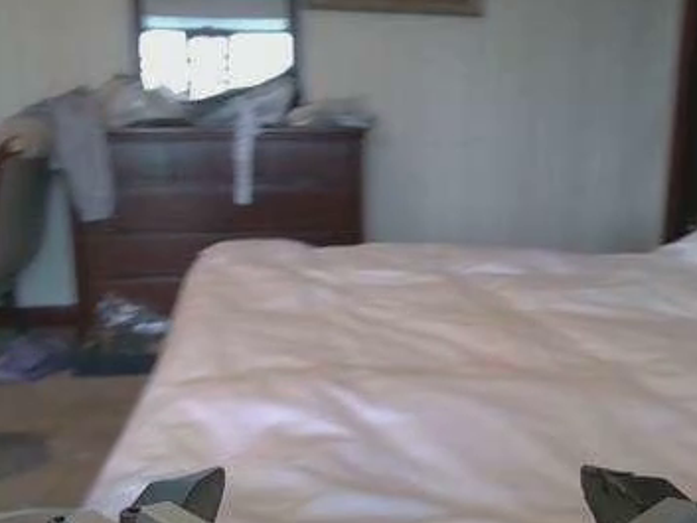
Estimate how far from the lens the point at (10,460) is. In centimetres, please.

208.4 cm.

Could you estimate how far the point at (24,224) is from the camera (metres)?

3.035 m.

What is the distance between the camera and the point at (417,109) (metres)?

3.612 m.

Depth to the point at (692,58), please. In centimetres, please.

361.0 cm.

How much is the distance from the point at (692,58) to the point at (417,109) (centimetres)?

129.5 cm.

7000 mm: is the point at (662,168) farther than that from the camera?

No.

